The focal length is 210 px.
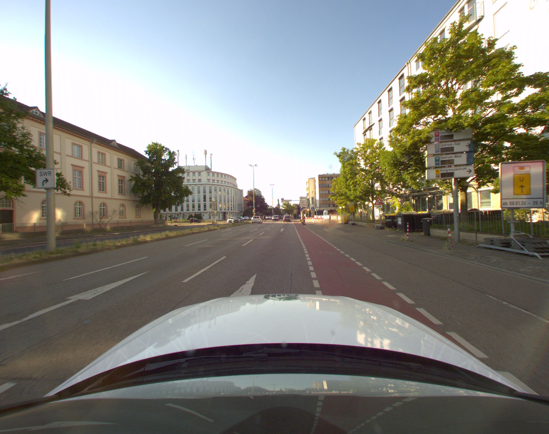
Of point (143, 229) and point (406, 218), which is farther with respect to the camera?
point (143, 229)

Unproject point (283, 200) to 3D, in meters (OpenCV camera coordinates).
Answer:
(2.36, -4.23, 54.60)

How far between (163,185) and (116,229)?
10.3m

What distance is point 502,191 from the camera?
7349 millimetres

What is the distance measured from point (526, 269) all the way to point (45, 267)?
45.0 feet

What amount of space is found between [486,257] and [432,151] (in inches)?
211

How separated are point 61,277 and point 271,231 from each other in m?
15.4

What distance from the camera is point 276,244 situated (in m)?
11.3

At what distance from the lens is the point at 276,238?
14130mm

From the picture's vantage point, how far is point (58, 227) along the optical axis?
86.2 ft

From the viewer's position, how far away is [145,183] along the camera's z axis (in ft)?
117

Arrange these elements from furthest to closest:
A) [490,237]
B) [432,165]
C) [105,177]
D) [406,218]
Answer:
[105,177] → [406,218] → [432,165] → [490,237]

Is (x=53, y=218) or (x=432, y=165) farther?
(x=53, y=218)

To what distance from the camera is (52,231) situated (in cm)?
2191

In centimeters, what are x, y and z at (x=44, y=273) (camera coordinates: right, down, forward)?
(-641, 156, 615)

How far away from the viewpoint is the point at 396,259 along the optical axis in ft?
23.4

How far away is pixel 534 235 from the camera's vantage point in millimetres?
9101

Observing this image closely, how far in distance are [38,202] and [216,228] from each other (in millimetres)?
19642

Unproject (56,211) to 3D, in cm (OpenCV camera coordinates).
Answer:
(-2595, -69, 2611)

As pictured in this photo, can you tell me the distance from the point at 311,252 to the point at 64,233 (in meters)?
27.4

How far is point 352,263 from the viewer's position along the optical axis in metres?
6.58

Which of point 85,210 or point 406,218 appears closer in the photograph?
point 406,218

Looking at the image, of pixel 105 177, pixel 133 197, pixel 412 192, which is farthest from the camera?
pixel 133 197
